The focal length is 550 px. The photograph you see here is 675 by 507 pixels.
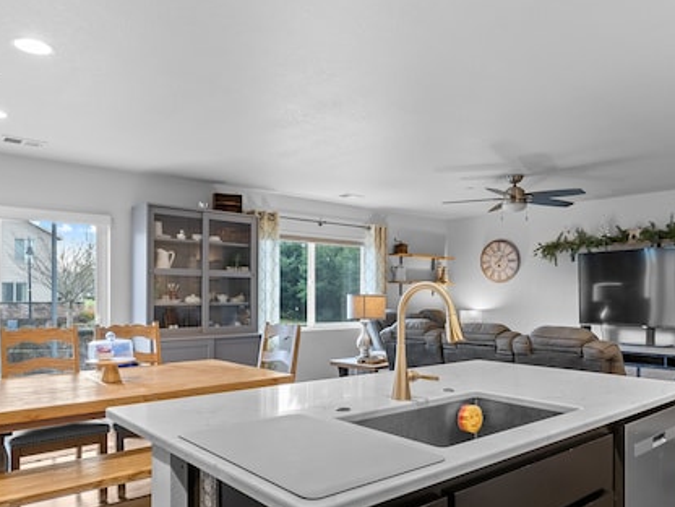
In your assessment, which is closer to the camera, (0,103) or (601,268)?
(0,103)

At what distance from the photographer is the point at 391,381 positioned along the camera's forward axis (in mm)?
2157

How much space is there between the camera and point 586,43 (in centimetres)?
249

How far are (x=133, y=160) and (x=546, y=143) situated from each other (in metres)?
3.16

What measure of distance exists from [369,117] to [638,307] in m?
4.15

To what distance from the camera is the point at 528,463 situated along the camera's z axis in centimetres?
142

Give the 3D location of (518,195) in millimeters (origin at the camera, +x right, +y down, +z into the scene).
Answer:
(1563, -482, 4880)

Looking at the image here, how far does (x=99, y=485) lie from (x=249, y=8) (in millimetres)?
2040

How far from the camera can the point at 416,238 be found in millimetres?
7778

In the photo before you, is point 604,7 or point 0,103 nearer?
point 604,7

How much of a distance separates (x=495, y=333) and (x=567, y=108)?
188cm

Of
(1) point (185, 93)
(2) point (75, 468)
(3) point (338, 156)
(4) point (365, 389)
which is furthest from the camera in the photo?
(3) point (338, 156)

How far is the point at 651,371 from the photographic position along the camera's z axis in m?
5.44

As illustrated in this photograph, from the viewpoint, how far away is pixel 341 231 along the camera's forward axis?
6946 millimetres

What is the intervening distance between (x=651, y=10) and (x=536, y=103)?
1.03 metres

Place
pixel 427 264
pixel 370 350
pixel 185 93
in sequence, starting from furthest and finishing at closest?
pixel 427 264
pixel 370 350
pixel 185 93

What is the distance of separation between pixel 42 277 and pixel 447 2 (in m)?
3.80

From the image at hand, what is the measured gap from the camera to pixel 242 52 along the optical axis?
256 cm

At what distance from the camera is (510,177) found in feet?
17.2

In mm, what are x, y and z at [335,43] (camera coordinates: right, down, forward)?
(-12, -891, 2467)

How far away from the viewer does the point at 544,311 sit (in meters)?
7.04

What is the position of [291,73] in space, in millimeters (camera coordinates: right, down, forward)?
(-228, -868, 2797)

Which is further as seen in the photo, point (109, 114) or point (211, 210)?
point (211, 210)
